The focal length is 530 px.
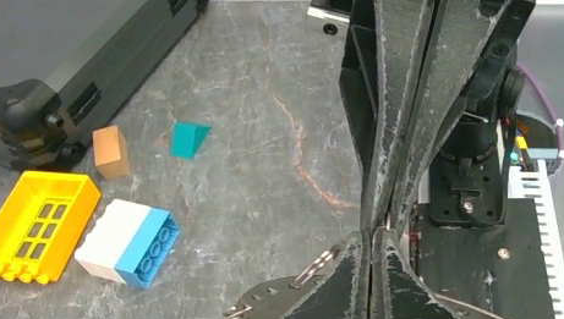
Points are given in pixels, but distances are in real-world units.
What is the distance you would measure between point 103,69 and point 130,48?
4.7cm

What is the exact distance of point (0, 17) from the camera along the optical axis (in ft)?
1.962

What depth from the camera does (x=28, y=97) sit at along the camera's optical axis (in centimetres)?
52.3

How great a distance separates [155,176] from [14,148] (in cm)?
12.7

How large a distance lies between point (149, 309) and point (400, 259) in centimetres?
39.6

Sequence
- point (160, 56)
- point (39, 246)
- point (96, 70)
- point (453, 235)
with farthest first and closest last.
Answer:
1. point (160, 56)
2. point (96, 70)
3. point (39, 246)
4. point (453, 235)

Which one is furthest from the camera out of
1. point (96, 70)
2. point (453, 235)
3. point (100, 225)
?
point (96, 70)

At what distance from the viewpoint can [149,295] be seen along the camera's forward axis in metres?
0.482

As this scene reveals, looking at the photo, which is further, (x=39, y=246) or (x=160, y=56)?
(x=160, y=56)

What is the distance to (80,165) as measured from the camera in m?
0.593

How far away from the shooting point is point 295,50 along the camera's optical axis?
0.667m

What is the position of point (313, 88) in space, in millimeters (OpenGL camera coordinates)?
(39, 82, -618)

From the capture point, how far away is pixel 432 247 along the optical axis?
45.8 centimetres

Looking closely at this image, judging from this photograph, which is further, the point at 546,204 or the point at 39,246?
the point at 39,246

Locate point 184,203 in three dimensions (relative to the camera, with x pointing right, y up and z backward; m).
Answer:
(-0.092, -0.044, -0.542)

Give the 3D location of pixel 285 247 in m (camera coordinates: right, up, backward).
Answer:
(0.005, -0.081, -0.489)

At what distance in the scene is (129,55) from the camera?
2.042 ft

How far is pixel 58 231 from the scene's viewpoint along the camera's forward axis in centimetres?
50.7

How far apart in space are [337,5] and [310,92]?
415mm

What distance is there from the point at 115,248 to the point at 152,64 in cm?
26.6

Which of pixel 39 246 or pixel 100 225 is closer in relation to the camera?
pixel 100 225

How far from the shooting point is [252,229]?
1.664 ft

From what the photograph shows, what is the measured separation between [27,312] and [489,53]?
1.502 ft
